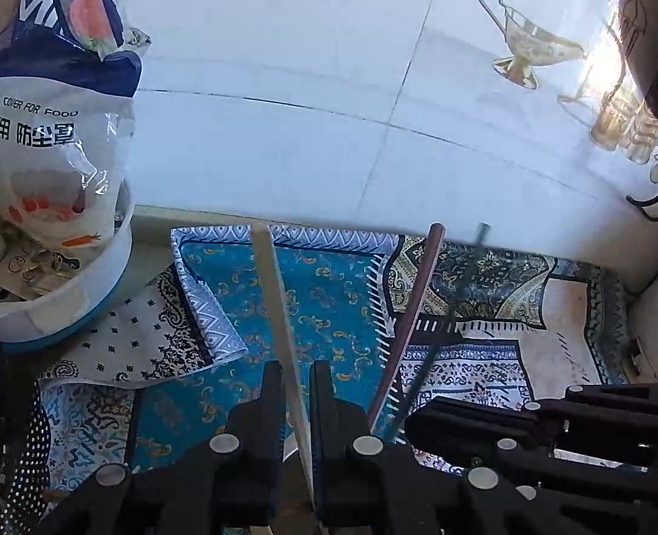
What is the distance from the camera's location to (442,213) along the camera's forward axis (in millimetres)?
386

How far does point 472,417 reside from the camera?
5.09 inches

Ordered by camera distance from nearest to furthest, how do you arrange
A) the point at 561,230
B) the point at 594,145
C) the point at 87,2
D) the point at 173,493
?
the point at 173,493 < the point at 87,2 < the point at 594,145 < the point at 561,230

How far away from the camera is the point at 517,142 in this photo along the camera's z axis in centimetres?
32.2

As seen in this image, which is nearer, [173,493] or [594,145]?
[173,493]

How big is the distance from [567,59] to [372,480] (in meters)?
0.372

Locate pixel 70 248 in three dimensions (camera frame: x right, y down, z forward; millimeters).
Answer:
(-183, -15, 217)

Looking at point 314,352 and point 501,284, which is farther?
point 501,284

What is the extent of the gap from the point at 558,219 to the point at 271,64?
37.2 centimetres

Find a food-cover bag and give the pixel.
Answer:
(54, 131)

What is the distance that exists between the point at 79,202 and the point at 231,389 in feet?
0.622

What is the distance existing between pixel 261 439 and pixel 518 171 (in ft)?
1.228

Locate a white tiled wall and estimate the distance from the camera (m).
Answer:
(301, 41), 0.251 m

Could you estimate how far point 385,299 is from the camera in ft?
1.329

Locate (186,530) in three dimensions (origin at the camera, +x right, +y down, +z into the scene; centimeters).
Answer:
(-2.4, 4.6, 4.9)

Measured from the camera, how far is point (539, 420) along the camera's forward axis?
0.120m

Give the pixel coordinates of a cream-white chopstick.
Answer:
(280, 312)

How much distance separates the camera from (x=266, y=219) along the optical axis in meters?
0.376

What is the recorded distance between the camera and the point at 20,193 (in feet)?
0.606

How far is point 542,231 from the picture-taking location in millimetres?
410
